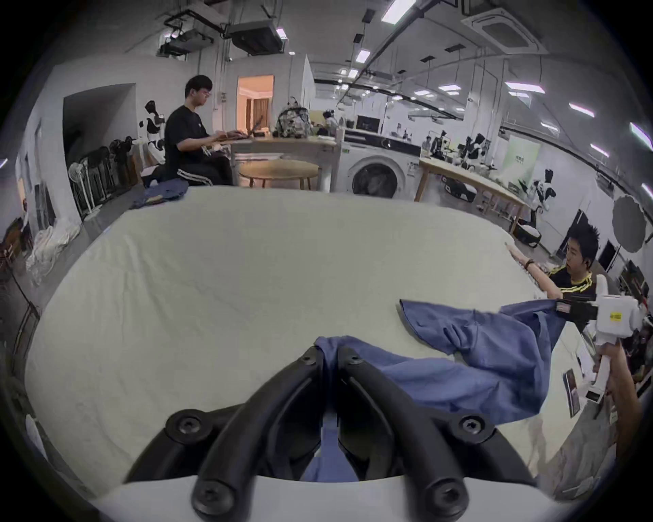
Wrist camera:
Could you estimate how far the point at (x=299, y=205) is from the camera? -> 696 millimetres or so.
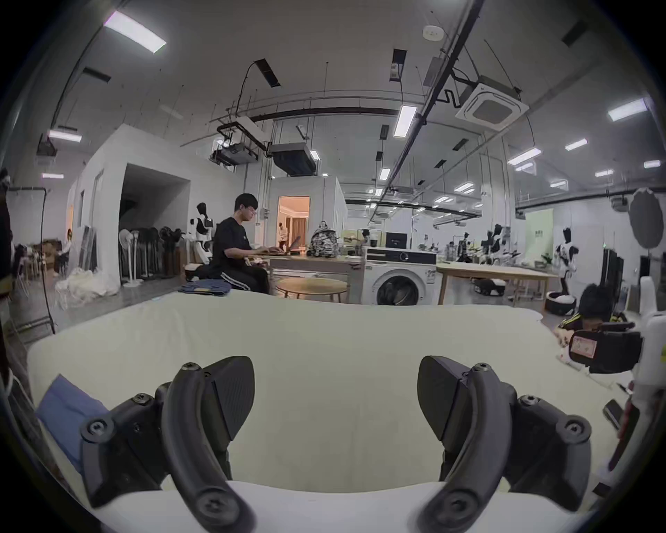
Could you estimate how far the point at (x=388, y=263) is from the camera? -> 1480 millimetres or so.
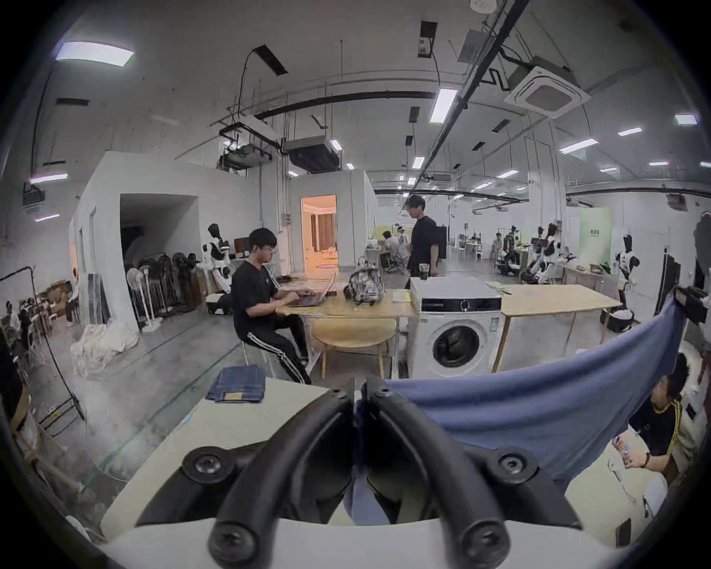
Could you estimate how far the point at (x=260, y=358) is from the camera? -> 1888 millimetres or so.
